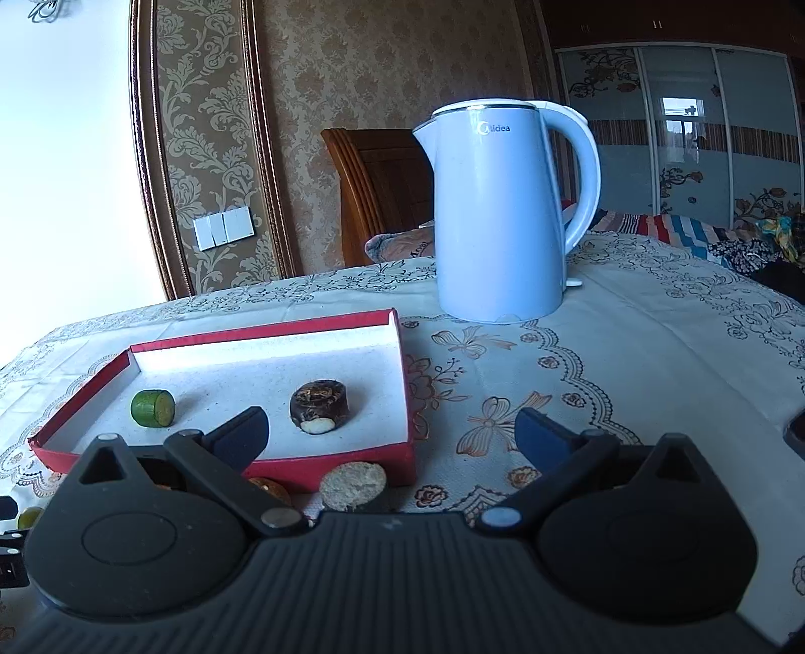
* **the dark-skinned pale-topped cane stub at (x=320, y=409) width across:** 40 mm
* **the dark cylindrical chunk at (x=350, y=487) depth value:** 168 mm
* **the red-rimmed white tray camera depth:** 346 mm
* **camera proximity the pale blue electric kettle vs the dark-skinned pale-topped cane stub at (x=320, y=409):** the dark-skinned pale-topped cane stub
